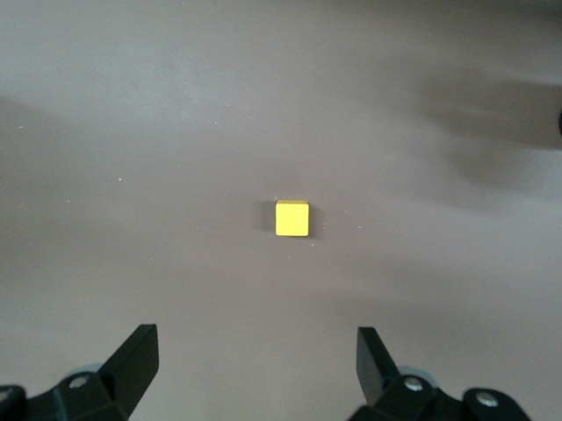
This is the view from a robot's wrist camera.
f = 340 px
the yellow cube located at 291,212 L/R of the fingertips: Right
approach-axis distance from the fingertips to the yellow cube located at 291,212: 0.360 m
